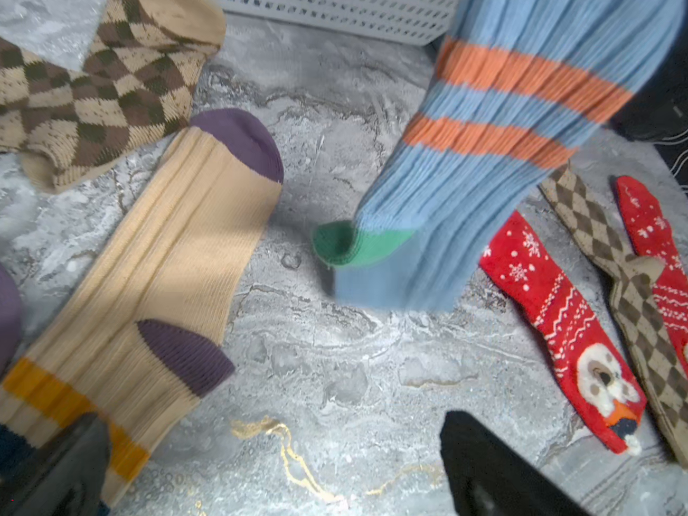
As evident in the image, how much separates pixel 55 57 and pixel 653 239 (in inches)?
23.87

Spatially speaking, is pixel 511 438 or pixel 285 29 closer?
pixel 511 438

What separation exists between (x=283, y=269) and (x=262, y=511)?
11.9 centimetres

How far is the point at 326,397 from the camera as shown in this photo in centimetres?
21.1

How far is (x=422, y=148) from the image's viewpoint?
5.54 inches

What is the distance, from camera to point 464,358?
27.7 cm

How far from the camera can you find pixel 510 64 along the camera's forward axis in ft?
0.408

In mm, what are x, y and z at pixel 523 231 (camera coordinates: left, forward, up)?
(-154, 350, 24)

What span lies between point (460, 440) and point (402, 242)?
0.305 ft

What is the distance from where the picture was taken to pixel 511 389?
0.952ft

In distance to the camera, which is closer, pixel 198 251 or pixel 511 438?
pixel 198 251

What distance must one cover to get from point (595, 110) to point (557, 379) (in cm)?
23.4

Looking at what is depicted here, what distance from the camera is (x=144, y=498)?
15.1 centimetres

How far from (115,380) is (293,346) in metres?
0.096

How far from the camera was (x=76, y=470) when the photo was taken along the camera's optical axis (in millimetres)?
75

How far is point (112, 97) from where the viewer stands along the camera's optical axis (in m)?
0.178

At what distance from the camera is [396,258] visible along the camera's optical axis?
0.616 feet

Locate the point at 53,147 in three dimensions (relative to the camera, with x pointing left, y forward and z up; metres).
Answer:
(0.130, 0.136, 0.046)

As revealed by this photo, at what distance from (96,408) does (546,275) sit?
0.331 m

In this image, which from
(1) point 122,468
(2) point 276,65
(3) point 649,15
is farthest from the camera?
(2) point 276,65

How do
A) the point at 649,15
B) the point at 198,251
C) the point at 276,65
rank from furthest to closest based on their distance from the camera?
the point at 276,65 > the point at 198,251 > the point at 649,15

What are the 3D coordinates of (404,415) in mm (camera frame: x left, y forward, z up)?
(-34, 235, -90)

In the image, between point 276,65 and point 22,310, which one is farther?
point 276,65
